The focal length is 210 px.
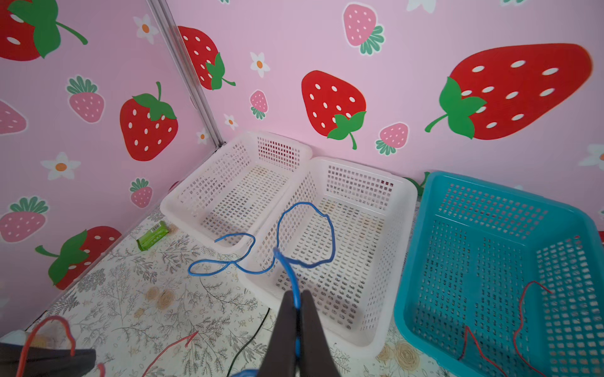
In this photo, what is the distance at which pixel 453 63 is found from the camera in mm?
386

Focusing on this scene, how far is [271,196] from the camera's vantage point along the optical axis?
624 millimetres

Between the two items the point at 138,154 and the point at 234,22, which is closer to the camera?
the point at 234,22

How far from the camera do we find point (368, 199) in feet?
1.793

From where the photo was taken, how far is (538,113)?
0.373 metres

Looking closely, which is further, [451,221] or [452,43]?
[451,221]

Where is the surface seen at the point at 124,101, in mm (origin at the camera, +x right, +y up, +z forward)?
(-471, 207, 571)

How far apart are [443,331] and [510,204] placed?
0.281 metres

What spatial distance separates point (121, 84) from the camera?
1.822 feet

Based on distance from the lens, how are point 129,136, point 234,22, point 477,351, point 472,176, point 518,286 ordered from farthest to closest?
point 129,136 → point 234,22 → point 472,176 → point 518,286 → point 477,351

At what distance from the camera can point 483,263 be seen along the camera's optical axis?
44.4cm

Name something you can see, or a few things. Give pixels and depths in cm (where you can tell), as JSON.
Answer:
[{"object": "teal basket", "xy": [412, 254], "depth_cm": 36.7}, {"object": "blue cable", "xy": [305, 264]}, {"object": "thin red wire", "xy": [521, 310]}]

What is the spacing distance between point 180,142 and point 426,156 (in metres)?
0.768

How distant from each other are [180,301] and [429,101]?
0.669 metres

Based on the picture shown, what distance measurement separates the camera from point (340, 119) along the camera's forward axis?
0.568 meters

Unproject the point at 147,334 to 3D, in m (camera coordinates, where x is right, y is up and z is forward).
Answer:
(-0.308, -0.288, 0.430)

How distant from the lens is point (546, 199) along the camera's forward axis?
41.1 centimetres

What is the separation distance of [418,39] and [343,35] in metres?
0.143
